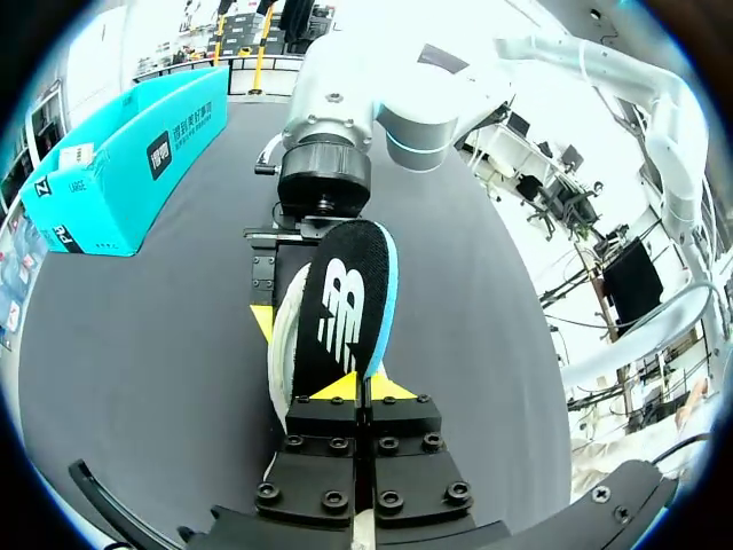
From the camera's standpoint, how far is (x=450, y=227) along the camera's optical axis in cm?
41.3

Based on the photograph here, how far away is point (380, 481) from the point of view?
4.8 cm

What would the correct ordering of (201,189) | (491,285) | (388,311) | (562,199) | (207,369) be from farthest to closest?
(562,199) → (491,285) → (201,189) → (207,369) → (388,311)

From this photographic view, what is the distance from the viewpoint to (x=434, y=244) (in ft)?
1.22

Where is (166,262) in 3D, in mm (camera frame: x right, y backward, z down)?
(-242, -222, -22)

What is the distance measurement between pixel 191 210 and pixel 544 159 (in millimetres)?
3779

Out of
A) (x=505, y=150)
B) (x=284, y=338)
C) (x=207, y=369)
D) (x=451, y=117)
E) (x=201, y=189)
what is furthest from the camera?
(x=505, y=150)

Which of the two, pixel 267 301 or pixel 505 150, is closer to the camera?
pixel 267 301

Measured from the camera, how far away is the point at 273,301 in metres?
0.20

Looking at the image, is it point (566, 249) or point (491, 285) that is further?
point (566, 249)

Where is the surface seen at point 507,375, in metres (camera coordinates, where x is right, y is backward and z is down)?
(0.203, -0.282, 0.134)

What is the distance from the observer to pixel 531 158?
9.191ft

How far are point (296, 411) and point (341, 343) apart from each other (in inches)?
1.79

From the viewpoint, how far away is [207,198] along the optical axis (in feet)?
0.95

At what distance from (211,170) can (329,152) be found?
322 millimetres

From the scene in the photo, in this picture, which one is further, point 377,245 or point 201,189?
point 201,189

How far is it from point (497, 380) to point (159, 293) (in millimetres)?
435

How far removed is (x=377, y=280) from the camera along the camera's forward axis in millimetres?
107

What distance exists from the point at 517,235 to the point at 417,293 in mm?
2381

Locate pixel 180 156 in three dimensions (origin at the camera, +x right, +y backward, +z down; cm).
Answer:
(-29.9, -26.8, -20.2)

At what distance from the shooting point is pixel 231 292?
235mm

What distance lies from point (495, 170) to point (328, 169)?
8.751 feet

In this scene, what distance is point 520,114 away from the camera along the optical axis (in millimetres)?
2203
